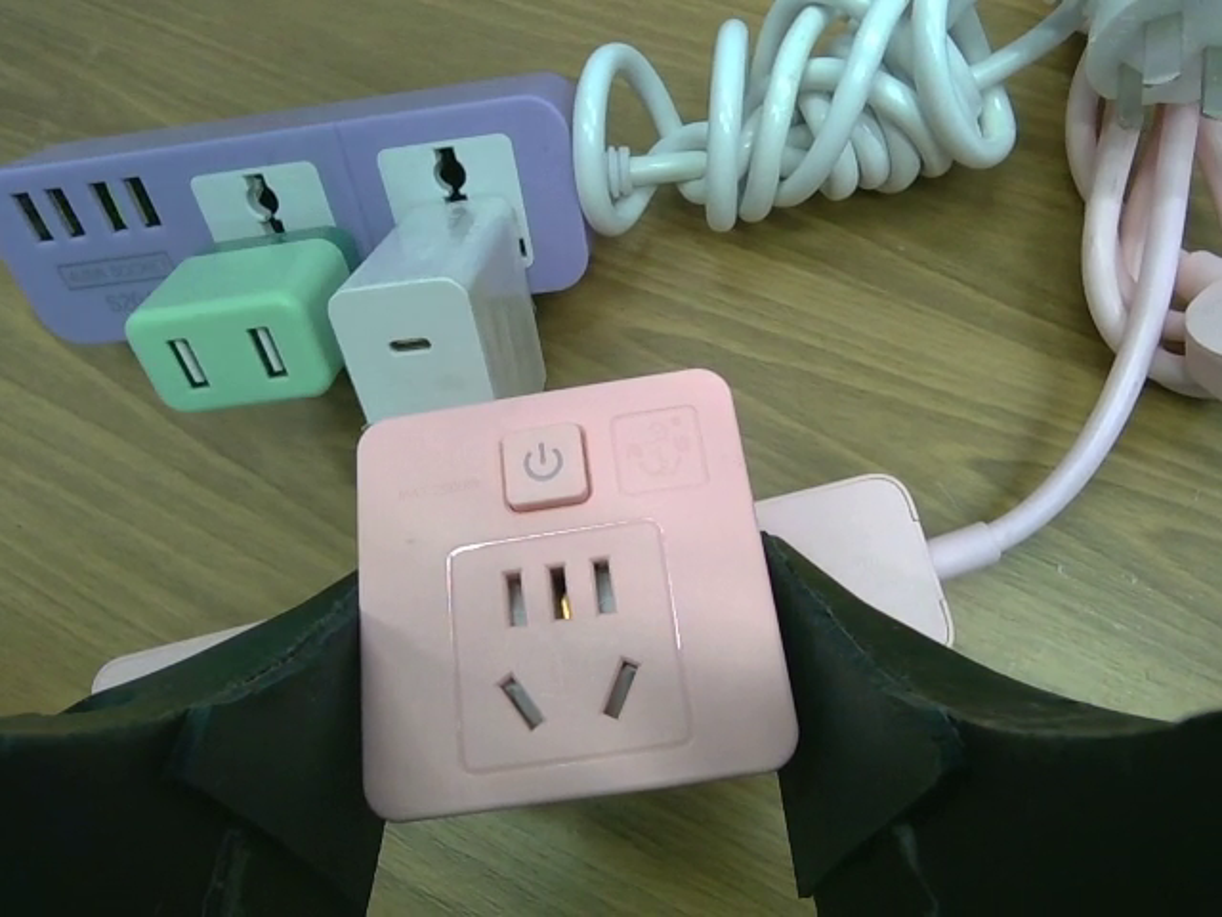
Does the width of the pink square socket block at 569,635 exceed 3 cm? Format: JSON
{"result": true}
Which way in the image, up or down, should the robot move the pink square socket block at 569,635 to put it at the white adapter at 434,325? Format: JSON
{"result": "up"}
